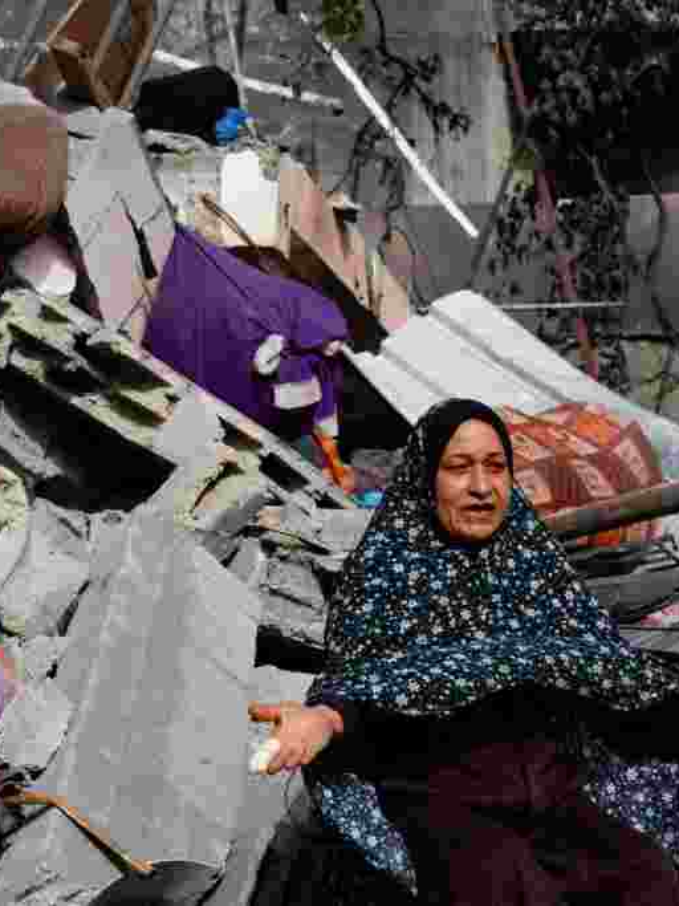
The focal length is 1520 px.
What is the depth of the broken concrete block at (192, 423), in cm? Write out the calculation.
Endpoints: (213, 398), (168, 461)
Real size ≈ 30.6 cm
Size in the image = √((213 − 168)² + (461 − 398)²) = 77 px
Depth = focal length × real size ÷ size in the image = 1520 × 30.6 ÷ 77 = 604.1 cm
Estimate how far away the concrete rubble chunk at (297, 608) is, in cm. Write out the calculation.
Endpoints: (292, 561), (292, 639)
Real size ≈ 26.9 cm
Size in the image = 639 − 561 = 78 px
Depth = focal length × real size ÷ size in the image = 1520 × 26.9 ÷ 78 = 524.2 cm
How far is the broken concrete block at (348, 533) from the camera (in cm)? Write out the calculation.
Endpoints: (318, 518), (370, 518)
Real size ≈ 20.6 cm
Size in the image = 370 − 318 = 52 px
Depth = focal length × real size ÷ size in the image = 1520 × 20.6 ÷ 52 = 602.2 cm
